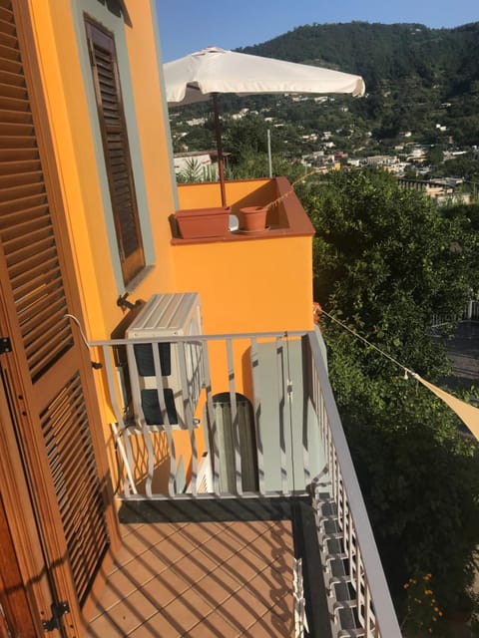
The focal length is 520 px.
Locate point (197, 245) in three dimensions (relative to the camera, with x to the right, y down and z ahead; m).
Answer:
(-0.40, -0.69, 4.82)

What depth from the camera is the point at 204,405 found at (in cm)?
496

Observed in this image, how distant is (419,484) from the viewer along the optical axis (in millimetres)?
8531

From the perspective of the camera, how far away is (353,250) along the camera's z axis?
41.6 feet

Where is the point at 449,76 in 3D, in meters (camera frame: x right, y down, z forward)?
(25.54, -29.54, 62.62)

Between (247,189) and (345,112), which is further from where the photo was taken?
(345,112)

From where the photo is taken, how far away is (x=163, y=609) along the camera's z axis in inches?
90.0

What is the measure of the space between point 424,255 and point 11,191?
1076 cm

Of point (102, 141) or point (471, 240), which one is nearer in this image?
point (102, 141)

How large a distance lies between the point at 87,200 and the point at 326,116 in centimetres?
5743

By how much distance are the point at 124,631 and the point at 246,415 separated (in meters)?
3.78

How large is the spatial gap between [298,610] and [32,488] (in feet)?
4.01

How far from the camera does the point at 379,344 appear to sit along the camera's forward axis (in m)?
11.8

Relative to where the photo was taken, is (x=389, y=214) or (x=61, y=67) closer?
(x=61, y=67)

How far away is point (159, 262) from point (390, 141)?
54.5 metres

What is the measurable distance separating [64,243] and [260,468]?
1644 mm

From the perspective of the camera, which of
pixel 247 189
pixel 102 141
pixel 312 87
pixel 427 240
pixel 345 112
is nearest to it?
pixel 102 141

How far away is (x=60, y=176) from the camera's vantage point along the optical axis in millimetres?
2453

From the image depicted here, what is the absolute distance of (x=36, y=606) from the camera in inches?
76.0

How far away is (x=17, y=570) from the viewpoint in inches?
73.8

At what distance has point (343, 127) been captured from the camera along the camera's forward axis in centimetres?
5322

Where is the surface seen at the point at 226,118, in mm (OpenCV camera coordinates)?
(-959, -14311, 36656)

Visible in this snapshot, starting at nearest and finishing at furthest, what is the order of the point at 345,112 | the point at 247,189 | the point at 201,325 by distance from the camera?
the point at 201,325 → the point at 247,189 → the point at 345,112
